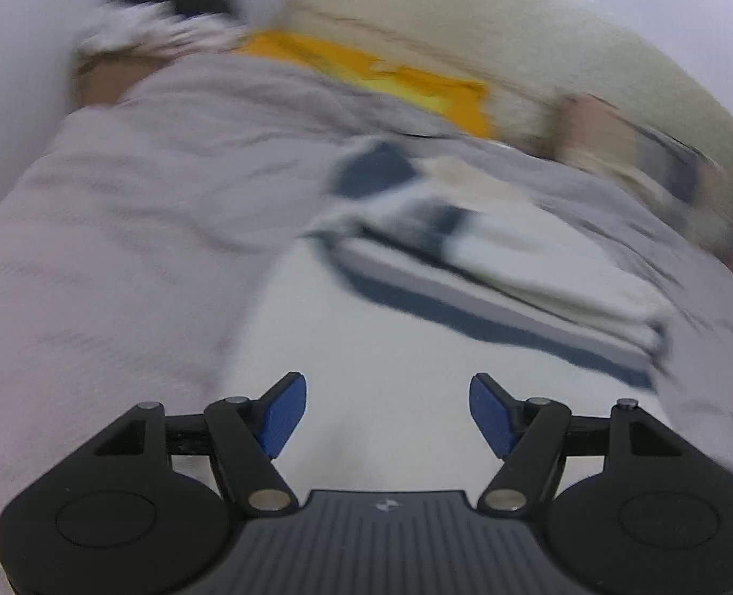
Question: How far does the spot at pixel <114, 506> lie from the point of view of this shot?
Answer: Its depth is about 5.2 centimetres.

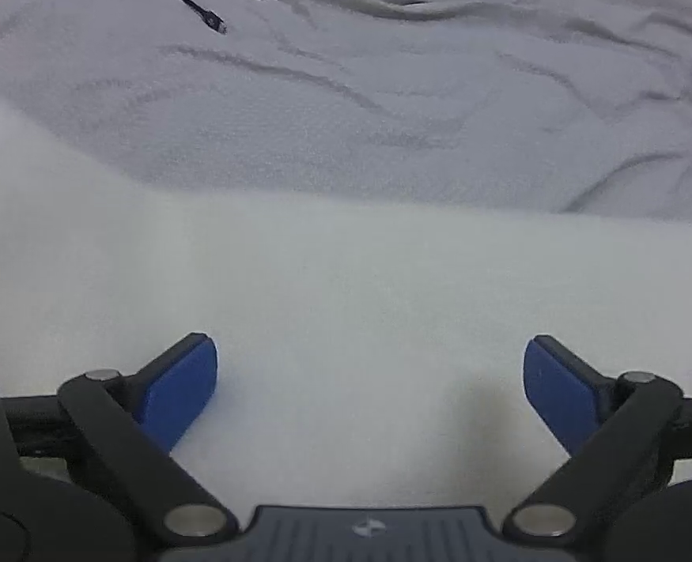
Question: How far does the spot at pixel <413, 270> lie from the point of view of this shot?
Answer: Its depth is about 21.4 centimetres.

